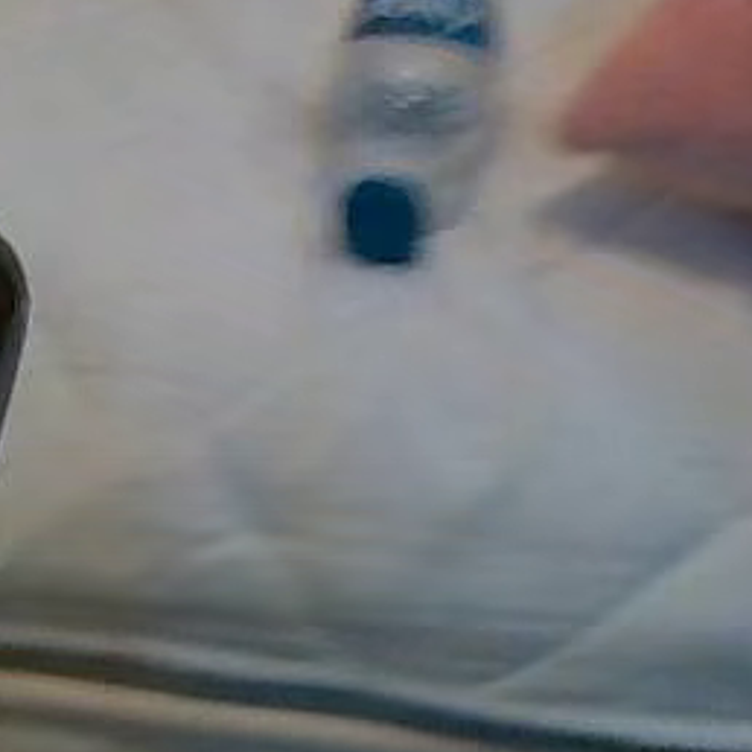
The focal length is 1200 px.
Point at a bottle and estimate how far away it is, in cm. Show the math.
Pixel: (409, 65)
Edge pixels: (334, 70), (497, 81)
Size in pixels = √((497 − 334)² + (81 − 70)²) = 163 px
Real size ≈ 5.8 cm
Distance = focal length × real size / size in pixels = 1200 × 5.8 / 163 = 42.7 cm
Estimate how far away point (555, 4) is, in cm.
55.3
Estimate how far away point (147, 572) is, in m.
0.330
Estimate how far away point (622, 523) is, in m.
0.331
